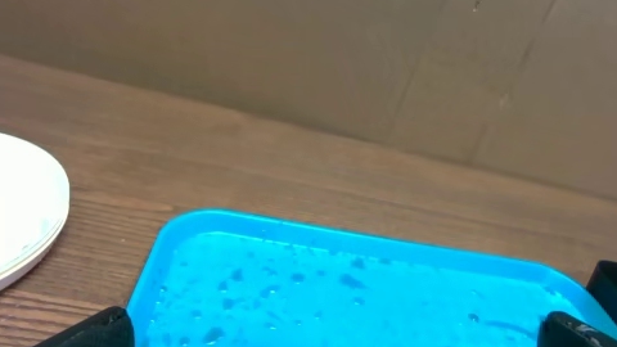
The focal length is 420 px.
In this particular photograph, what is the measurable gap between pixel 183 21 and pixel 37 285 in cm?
36.8

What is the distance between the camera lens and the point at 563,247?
498 millimetres

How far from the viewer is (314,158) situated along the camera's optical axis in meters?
0.531

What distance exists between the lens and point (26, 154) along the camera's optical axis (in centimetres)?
35.1

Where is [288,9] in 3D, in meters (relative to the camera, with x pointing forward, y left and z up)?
(0.523, 0.024, 0.203)

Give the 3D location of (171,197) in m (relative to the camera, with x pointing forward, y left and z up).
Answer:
(0.394, 0.126, -0.022)

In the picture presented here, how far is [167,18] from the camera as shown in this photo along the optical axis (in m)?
0.534

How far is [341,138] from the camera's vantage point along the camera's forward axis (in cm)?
60.3

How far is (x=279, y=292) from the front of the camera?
0.320 meters

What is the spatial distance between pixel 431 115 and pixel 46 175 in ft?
1.540

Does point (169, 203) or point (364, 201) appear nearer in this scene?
point (169, 203)

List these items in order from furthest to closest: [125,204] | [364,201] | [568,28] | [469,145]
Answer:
[469,145]
[568,28]
[364,201]
[125,204]

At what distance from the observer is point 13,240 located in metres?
0.303

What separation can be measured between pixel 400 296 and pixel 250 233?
140 millimetres

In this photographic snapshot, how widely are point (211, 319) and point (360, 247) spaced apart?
0.155 metres

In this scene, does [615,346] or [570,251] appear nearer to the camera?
[615,346]

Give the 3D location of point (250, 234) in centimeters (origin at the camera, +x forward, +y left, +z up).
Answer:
(36.4, 5.0, -5.3)

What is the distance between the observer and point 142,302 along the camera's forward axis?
0.274m

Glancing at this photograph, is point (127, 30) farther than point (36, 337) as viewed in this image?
Yes

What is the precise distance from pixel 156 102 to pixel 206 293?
330 millimetres

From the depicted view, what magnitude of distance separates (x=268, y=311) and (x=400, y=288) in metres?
0.123

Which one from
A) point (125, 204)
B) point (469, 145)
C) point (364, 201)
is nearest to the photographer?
point (125, 204)

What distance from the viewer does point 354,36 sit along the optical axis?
0.538 meters
